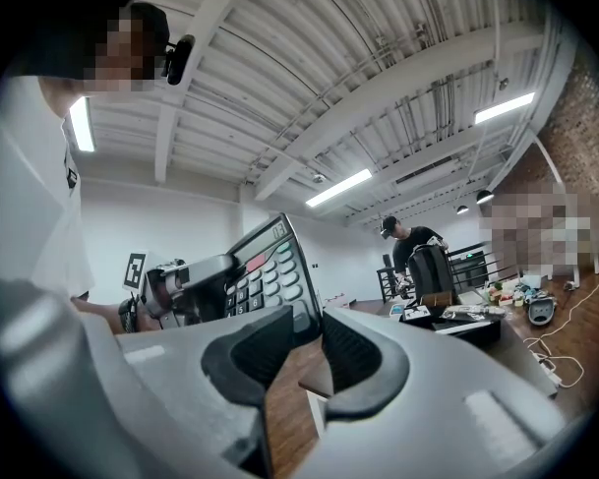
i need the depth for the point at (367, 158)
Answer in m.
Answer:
About 2.394 meters
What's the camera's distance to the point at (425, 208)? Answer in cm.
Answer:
About 452.2 centimeters
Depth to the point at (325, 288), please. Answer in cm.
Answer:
About 361.7 centimeters
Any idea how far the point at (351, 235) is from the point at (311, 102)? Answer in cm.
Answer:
About 446.8 centimeters
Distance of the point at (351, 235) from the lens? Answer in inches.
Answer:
About 204.0 inches
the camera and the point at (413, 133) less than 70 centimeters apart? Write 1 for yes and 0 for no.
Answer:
0
